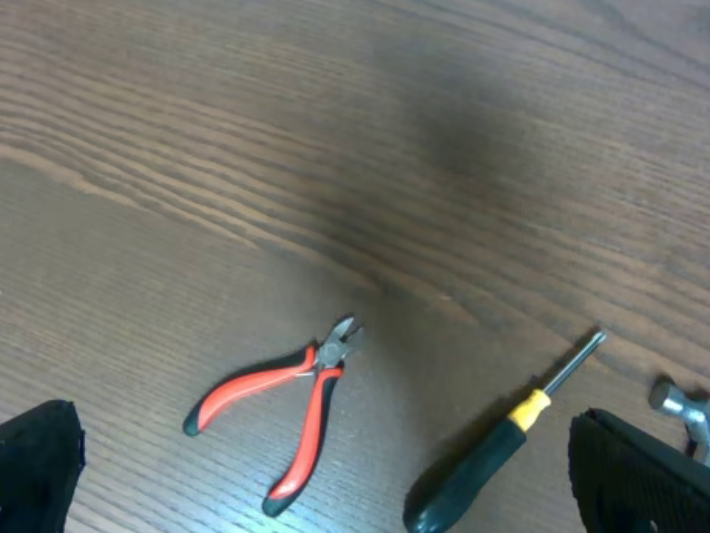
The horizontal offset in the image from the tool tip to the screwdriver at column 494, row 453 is nine centimetres right.
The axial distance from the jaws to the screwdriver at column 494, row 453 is twelve centimetres.
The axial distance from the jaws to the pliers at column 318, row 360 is fifteen centimetres.
